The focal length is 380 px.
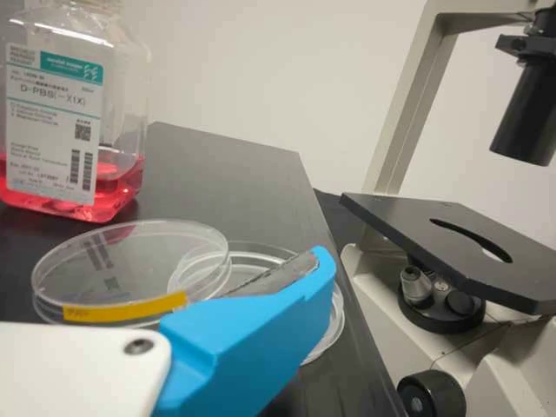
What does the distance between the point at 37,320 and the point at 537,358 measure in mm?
321

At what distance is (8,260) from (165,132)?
1.377ft

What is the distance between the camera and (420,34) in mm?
414

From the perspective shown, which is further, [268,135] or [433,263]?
[268,135]

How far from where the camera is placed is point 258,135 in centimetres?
111.5

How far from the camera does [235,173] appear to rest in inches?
18.93

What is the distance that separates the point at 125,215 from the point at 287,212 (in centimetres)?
15.6

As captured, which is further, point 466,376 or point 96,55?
point 466,376

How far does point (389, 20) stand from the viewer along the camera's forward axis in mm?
1004

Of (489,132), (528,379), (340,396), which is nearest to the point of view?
(340,396)

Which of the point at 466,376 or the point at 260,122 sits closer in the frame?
the point at 466,376

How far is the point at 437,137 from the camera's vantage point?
106.2 centimetres

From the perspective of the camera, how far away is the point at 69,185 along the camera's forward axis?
0.258 m

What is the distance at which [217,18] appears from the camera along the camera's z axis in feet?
3.329

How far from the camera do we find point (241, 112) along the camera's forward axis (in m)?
1.093

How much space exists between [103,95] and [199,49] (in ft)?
2.921

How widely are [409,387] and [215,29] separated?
988 millimetres

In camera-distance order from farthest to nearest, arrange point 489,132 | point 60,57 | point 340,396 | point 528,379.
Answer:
point 489,132 → point 528,379 → point 60,57 → point 340,396

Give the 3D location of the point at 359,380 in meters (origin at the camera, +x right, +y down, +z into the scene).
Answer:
(0.039, 0.083, 0.183)

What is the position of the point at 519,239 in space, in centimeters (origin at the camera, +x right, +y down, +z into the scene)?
(24.8, 3.3, 39.5)

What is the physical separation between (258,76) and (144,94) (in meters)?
0.820

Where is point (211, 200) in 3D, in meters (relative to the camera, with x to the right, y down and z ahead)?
(-0.066, -0.007, 0.372)

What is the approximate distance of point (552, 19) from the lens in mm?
286
